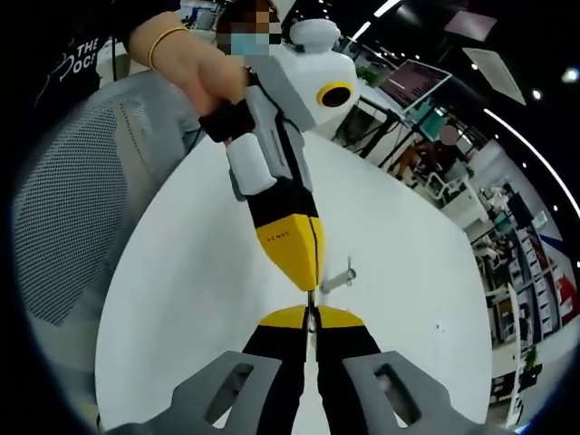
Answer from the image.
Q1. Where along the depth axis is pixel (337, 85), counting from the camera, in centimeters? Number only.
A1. 10.6

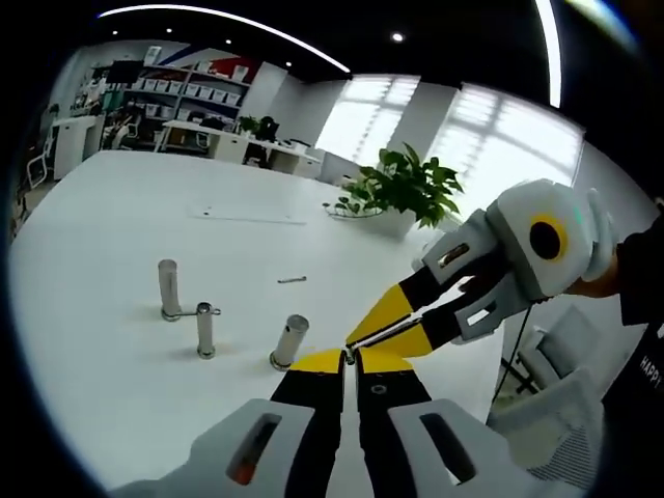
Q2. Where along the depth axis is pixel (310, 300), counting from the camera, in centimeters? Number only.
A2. 30.8

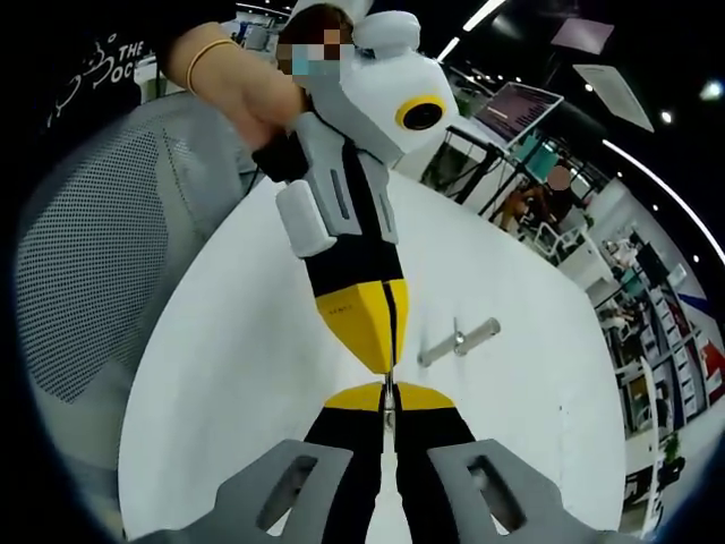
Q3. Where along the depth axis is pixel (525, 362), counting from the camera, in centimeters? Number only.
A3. 31.8

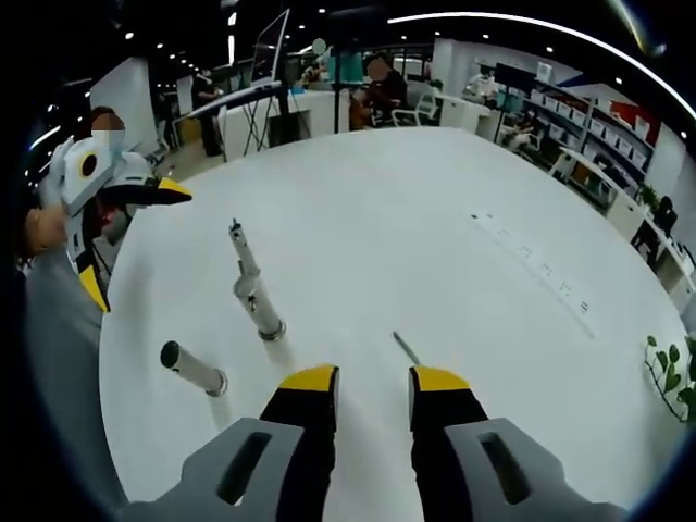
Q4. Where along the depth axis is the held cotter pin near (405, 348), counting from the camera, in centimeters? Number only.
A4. 17.9

